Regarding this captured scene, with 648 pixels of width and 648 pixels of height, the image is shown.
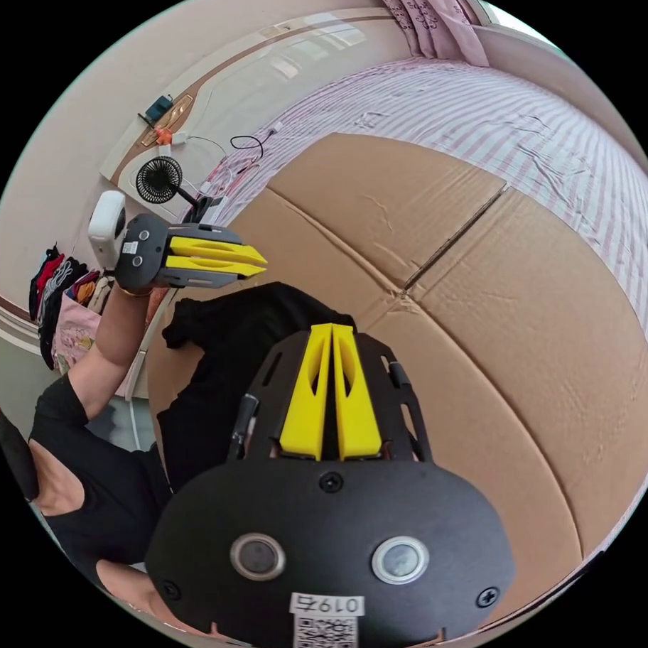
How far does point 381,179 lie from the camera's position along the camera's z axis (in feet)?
0.97

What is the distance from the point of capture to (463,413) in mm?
166

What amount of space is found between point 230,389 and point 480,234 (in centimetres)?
44.0

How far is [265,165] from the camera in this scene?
1.877ft

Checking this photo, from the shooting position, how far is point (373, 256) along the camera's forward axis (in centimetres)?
26.6

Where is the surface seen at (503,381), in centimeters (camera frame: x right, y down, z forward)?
(19.0, 6.0, 15.4)

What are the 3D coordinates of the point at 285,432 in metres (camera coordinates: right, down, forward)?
(-0.013, 0.037, 0.062)

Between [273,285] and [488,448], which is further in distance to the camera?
[273,285]

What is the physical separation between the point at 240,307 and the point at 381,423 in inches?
13.68

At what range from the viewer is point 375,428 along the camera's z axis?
62mm

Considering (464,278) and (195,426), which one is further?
(195,426)

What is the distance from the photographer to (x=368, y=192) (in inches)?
11.92

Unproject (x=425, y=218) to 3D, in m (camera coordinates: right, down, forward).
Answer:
(0.143, -0.152, 0.241)

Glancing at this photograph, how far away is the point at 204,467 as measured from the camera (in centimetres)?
28.1

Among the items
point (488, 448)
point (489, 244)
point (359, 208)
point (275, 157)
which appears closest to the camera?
point (488, 448)

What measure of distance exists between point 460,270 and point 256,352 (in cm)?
31.0

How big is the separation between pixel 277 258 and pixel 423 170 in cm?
31.3

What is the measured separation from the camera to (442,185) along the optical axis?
0.24 m

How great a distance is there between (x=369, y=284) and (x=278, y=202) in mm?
344

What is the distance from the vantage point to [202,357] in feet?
1.28

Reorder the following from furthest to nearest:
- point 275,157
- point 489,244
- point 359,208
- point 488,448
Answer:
point 275,157 > point 359,208 > point 489,244 > point 488,448

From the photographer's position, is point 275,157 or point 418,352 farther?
point 275,157
